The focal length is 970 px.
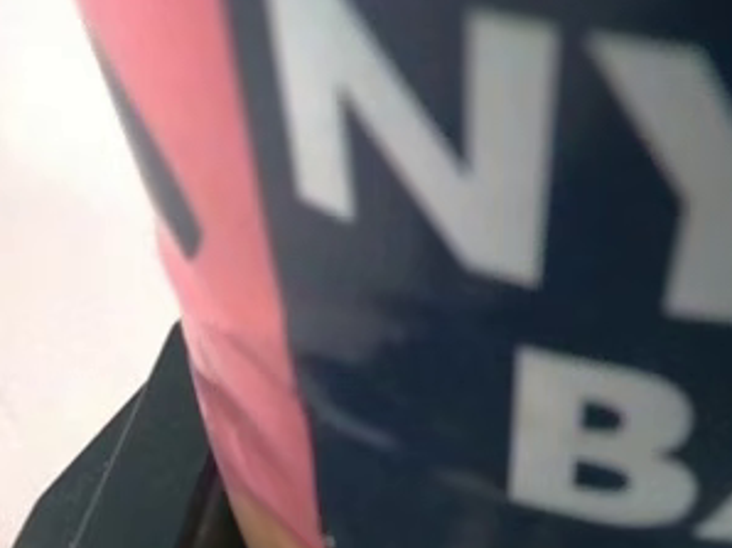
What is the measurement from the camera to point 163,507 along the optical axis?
62mm

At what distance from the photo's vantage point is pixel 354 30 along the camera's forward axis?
0.04 meters

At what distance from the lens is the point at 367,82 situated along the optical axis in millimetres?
46

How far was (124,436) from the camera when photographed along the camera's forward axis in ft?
0.22

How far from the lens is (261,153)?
52 millimetres

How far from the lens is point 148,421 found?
0.07m

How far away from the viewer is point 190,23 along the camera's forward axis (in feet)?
0.16

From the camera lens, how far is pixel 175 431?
6.6 centimetres

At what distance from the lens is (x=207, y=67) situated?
1.98 inches
